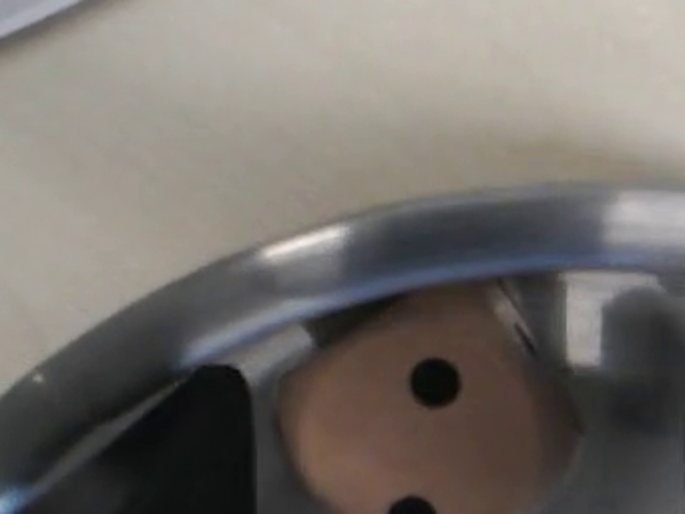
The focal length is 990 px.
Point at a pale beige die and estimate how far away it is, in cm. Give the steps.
Location: (424, 426)
Endpoints: (318, 497), (539, 366)
Apparent size = sqrt((539 - 318)^2 + (497 - 366)^2) = 257 px
Physical size ≈ 2.9 cm
Distance = focal length * physical size / apparent size = 990 * 2.9 / 257 = 11.2 cm
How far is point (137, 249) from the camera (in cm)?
13.8
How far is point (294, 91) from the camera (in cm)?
13.5
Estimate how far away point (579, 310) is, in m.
0.134
